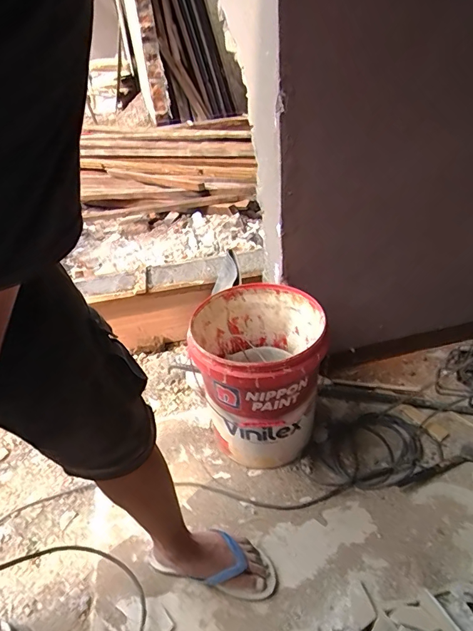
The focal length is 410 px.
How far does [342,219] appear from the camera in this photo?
3.605 ft

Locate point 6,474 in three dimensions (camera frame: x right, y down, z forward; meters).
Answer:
(-0.640, 0.443, 1.130)

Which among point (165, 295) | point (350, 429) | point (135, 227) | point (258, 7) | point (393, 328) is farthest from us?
point (135, 227)

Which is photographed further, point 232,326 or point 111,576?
point 232,326

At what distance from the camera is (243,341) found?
1113 mm

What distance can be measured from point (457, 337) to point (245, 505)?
0.884 meters

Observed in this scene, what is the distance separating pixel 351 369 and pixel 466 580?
597 millimetres

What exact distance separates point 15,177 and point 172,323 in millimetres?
1276

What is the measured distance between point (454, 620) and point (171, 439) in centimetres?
72.7

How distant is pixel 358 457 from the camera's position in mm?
1041

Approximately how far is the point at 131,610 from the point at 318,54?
1.155 m

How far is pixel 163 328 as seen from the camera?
151.0cm

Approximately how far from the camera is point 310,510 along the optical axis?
3.058 ft

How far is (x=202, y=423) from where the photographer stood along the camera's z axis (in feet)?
3.878

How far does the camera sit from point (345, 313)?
1.344 meters

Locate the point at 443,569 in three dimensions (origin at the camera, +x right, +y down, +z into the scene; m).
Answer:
(0.417, 0.512, 0.817)

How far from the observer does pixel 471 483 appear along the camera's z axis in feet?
3.168

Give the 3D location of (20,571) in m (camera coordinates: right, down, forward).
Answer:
(-0.483, 0.571, 0.908)

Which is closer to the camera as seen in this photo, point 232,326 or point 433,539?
point 433,539

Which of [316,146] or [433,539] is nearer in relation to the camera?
[433,539]

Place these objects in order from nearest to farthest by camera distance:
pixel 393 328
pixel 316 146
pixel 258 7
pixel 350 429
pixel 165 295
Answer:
pixel 258 7 → pixel 316 146 → pixel 350 429 → pixel 393 328 → pixel 165 295

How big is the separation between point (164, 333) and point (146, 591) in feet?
2.817

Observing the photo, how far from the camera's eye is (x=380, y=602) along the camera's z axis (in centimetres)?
77.7
